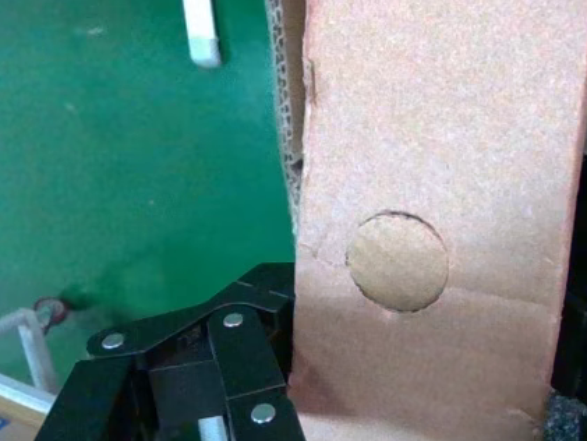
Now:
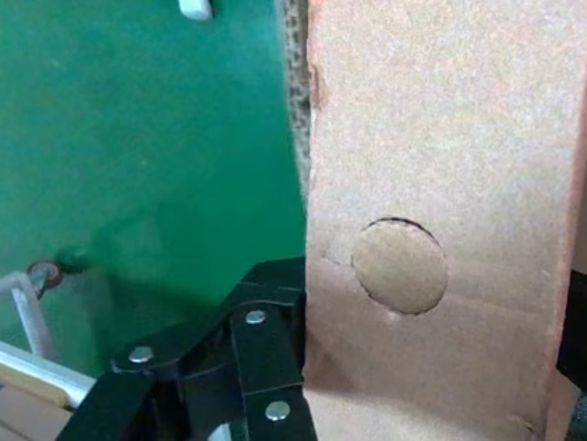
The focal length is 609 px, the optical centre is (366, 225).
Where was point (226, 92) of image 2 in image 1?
[231, 135]
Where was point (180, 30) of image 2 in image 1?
[190, 76]
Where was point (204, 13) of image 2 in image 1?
[214, 61]
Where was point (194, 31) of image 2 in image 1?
[204, 78]
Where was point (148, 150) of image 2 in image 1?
[154, 189]
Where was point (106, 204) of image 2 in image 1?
[112, 241]
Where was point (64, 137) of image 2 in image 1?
[73, 177]
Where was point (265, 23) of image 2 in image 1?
[269, 70]
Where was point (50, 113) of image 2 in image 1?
[60, 154]
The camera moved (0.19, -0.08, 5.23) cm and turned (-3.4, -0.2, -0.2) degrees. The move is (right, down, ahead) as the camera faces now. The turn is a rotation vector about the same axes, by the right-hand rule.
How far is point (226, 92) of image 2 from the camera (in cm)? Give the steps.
Match in image 1: (231, 135)
Lens distortion: small
Corrected for the turn = (231, 135) rotated by (3.4, 0.2, 0.2) degrees = (232, 97)
Disparity in x = 232 − 226 = 6 px, too small to triangulate
Depth by eye ≈ 126.8 cm
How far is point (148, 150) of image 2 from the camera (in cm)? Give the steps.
Match in image 1: (154, 189)
Lens distortion: small
Corrected for the turn = (154, 189) rotated by (3.4, 0.2, 0.2) degrees = (155, 152)
Disparity in x = 155 − 148 = 7 px, too small to triangulate
Depth by eye ≈ 146.0 cm
